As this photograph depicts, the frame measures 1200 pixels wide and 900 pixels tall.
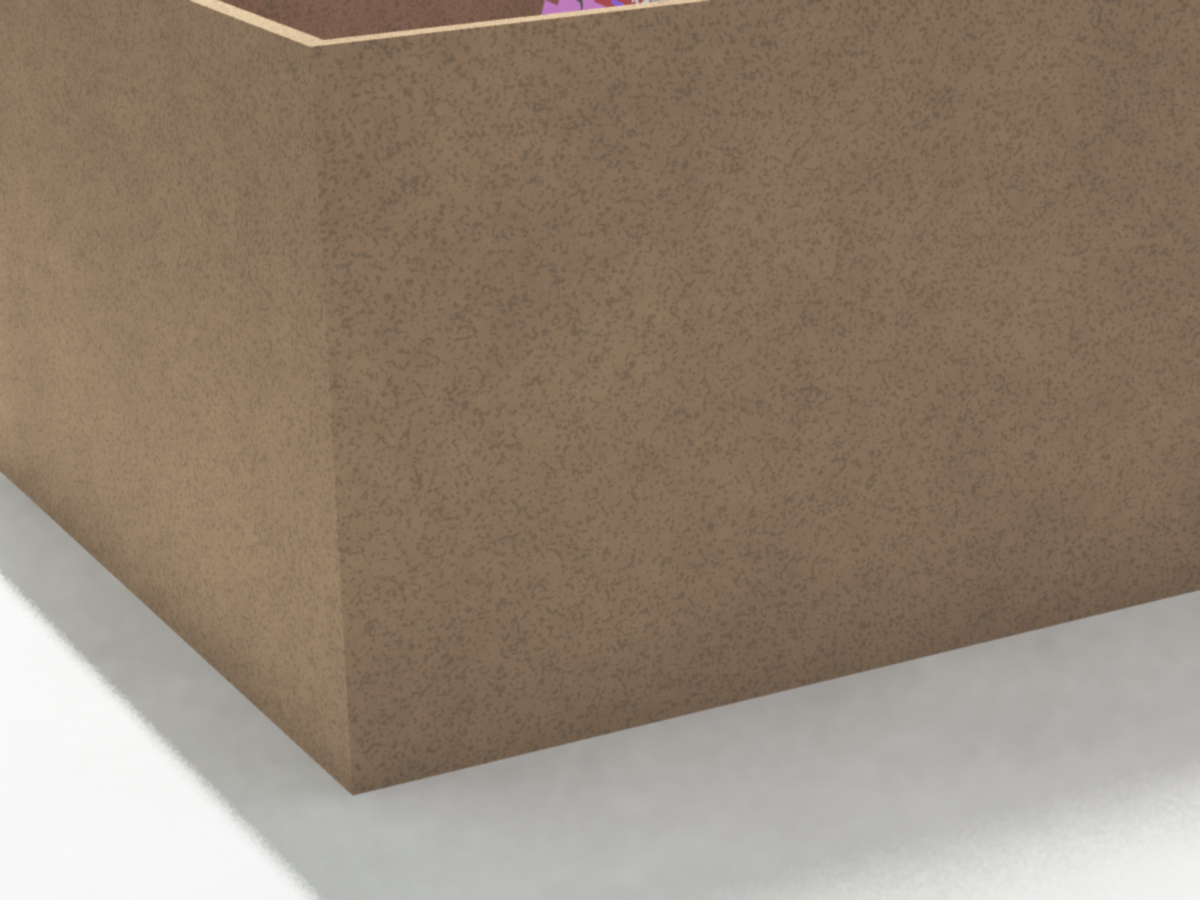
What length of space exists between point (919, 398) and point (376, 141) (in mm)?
208

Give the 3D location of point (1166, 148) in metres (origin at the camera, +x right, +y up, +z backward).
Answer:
(0.181, 0.096, -0.916)

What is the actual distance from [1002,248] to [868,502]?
9.0 cm

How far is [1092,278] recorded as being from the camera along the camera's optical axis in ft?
3.005

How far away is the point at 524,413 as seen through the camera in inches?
32.65

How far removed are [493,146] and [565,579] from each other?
13.4 cm

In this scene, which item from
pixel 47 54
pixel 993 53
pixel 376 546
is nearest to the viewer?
pixel 376 546

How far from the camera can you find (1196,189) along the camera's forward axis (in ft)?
3.040

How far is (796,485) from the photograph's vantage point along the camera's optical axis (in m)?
0.882

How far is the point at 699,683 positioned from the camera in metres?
0.885

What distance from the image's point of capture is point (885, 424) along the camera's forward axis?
89.2 centimetres

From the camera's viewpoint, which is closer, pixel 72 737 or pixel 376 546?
pixel 376 546

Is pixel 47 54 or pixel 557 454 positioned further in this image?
pixel 47 54

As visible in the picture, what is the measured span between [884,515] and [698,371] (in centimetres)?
8.9

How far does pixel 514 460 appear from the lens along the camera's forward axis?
832mm

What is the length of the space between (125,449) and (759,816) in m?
0.281

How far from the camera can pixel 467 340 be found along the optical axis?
81.4cm

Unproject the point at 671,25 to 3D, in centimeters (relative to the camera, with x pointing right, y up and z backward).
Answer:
(2.0, 12.1, -81.8)

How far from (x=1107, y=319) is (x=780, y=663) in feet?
0.507

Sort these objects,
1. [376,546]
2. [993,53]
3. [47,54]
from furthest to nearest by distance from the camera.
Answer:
[47,54]
[993,53]
[376,546]

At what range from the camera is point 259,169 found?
81.6 centimetres

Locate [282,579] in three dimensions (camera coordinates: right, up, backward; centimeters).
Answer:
(-9.5, -3.9, -85.8)
